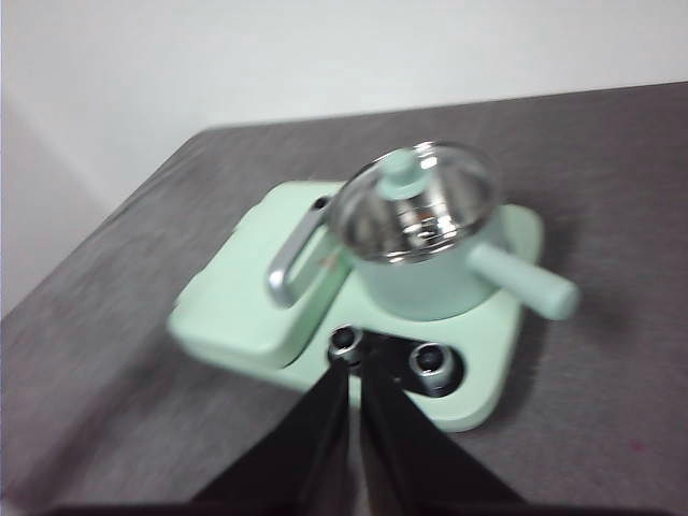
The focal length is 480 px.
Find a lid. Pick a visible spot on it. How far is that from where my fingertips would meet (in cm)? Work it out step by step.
Where the fingertips would meet: at (356, 372), depth ≈ 12.3 cm
Lid: at (426, 196), depth ≈ 43.3 cm
Forward = object depth − fingertip depth = 43.3 − 12.3 = 31.0 cm
Right of the fingertips ≈ 6.5 cm
Down from the fingertips ≈ -8.4 cm
Distance = √(forward² + right² + down²) = √(31.0² + 6.5² + (-8.4)²) = 32.8 cm
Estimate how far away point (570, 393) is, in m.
0.41
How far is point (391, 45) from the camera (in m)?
0.79
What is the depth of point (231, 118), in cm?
106.2
